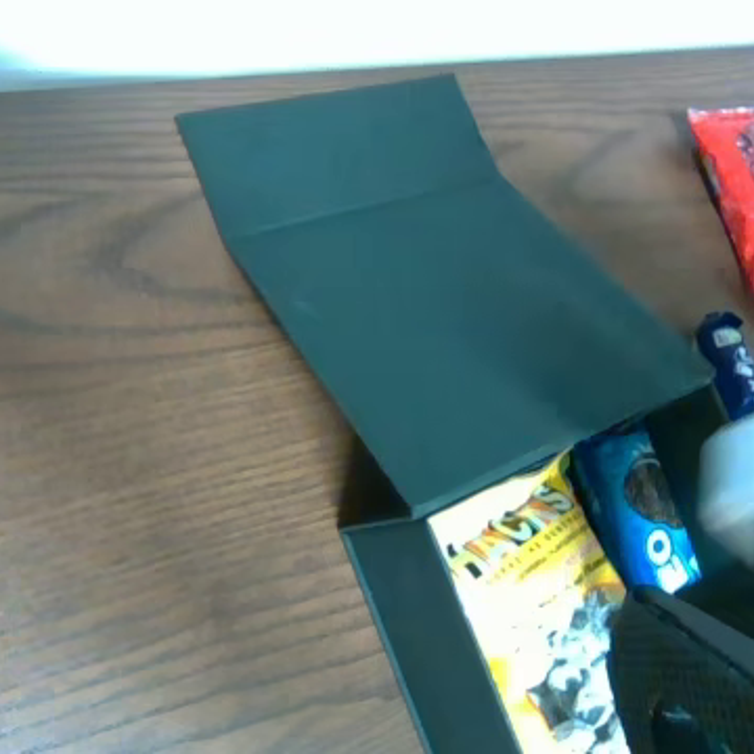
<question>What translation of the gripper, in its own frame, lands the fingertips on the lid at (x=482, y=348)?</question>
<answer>9.4 centimeters to the right, then 6.5 centimeters down, then 24.2 centimeters forward</answer>
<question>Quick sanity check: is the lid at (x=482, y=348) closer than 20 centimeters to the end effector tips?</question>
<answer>no</answer>
